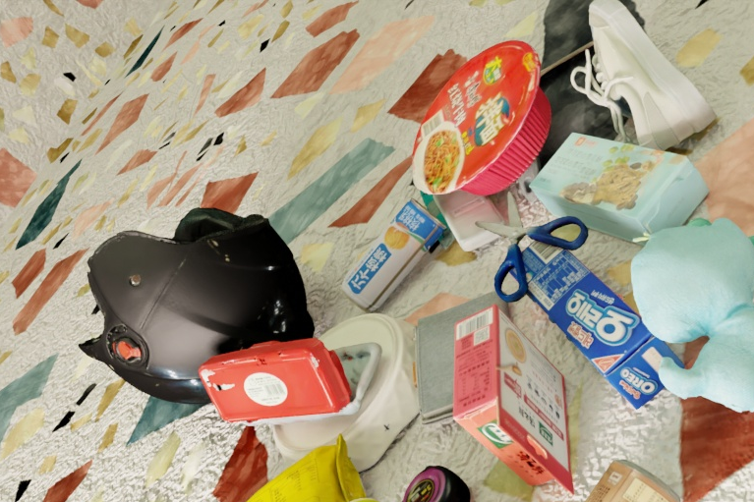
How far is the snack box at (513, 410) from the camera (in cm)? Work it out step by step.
Edge pixels: (458, 321), (573, 493)
True size ≈ 16.7 cm
Size in the image = √((573 − 458)² + (493 − 321)²) = 207 px
Focal length ≈ 900 px
Depth = focal length × true size ÷ size in the image = 900 × 16.7 ÷ 207 = 72.6 cm
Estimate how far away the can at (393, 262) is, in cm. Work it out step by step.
Edge pixels: (430, 213), (357, 305)
True size ≈ 13.5 cm
Size in the image = √((430 − 357)² + (305 − 213)²) = 117 px
Depth = focal length × true size ÷ size in the image = 900 × 13.5 ÷ 117 = 103.8 cm
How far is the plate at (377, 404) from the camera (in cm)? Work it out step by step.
Edge pixels: (360, 315), (361, 472)
True size ≈ 16.6 cm
Size in the image = √((361 − 360)² + (472 − 315)²) = 157 px
Depth = focal length × true size ÷ size in the image = 900 × 16.6 ÷ 157 = 95.2 cm
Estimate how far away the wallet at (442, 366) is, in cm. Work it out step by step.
Edge pixels: (495, 293), (422, 421)
True size ≈ 14.2 cm
Size in the image = √((495 − 422)² + (421 − 293)²) = 147 px
Depth = focal length × true size ÷ size in the image = 900 × 14.2 ÷ 147 = 86.9 cm
